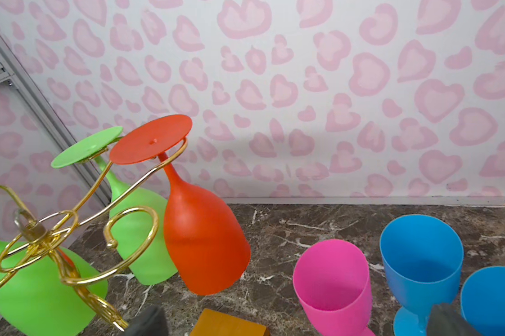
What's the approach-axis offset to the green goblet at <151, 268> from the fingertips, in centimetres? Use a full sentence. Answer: The axial distance from the jaws to the green goblet at <151, 268> is 19.8 centimetres.
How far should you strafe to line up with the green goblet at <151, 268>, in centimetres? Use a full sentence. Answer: Lining my fingers up with the green goblet at <151, 268> takes a sideways move of 16.5 centimetres left.
